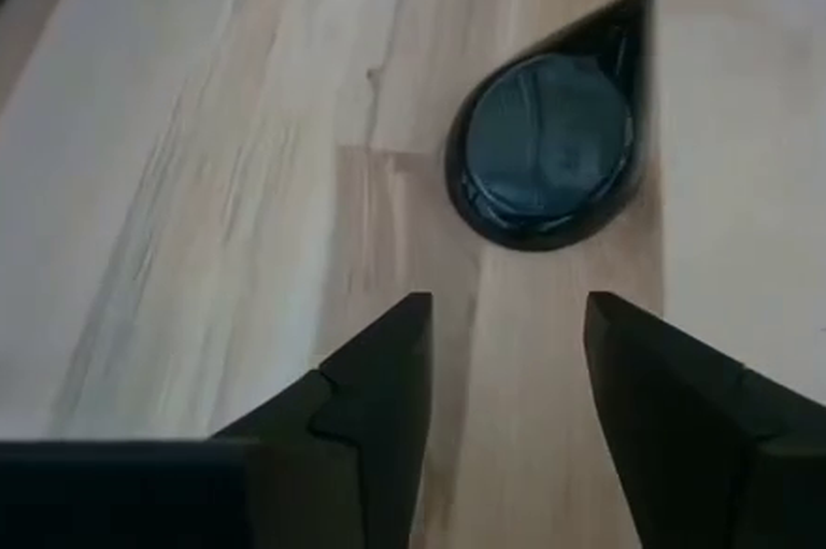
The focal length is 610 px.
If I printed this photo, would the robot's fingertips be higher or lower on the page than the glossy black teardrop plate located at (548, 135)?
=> lower
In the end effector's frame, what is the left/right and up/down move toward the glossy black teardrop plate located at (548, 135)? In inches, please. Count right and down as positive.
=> (+0.4, -1.0)
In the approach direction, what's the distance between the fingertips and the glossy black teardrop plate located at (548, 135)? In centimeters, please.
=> 4.7
